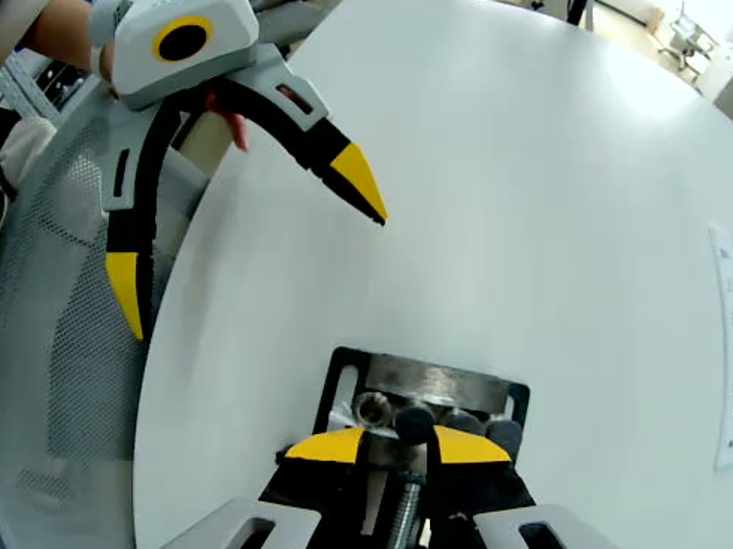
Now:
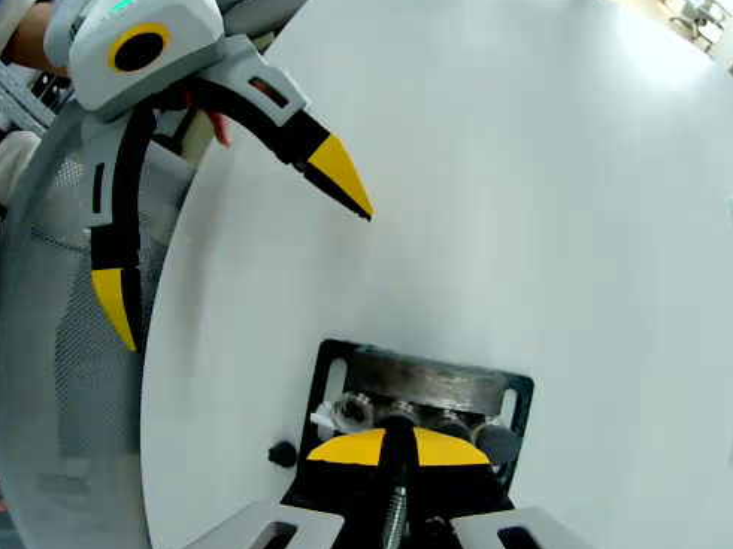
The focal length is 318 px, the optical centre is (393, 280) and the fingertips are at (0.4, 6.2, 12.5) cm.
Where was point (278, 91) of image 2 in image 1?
[303, 99]
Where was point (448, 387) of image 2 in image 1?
[458, 387]
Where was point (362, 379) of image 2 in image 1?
[379, 380]
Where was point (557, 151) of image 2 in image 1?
[549, 176]
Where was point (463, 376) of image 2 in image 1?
[471, 378]
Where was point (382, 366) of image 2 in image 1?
[398, 368]
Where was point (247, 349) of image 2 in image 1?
[256, 354]
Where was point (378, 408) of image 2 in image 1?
[394, 406]
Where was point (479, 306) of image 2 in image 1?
[480, 318]
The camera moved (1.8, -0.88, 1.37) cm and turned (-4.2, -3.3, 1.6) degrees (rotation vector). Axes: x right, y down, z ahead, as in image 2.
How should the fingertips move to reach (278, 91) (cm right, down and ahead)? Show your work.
Match in image 1: (303, 99)
Lens distortion: too large to triangulate
Depth ~ 13.4 cm
Right of the camera ~ -5.9 cm
Down from the camera ~ -9.7 cm
From the fingertips = (right, down, depth) - fingertips = (-5.9, -9.7, 13.4) - (0.4, 6.2, 12.5) = (-6.3, -15.9, 0.9) cm
Between the fingers? no
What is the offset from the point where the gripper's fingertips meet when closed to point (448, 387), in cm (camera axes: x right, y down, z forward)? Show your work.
Match in image 1: (458, 387)
Lens distortion: small
With the camera's turn undone = (458, 387) rotated by (4.2, 3.3, -1.6) degrees = (478, 361)
Shift in x = 478 - 448 = 30 px
Pixels from centre = 478 - 393 = 85 px
Depth = (focal length * move right - pixels from centre * move ahead) / shift = (318 * 1.8 - 85 * 1.37) / 30 = (572.4 - 116.45) / 30 = 455.95 / 30 = 15.2 cm
Right of the camera ~ 2.8 cm
Down from the camera ~ 5.4 cm
From the fingertips = (right, down, depth) - fingertips = (2.8, 5.4, 15.2) - (0.4, 6.2, 12.5) = (2.4, -0.8, 2.7) cm
Between the fingers? no
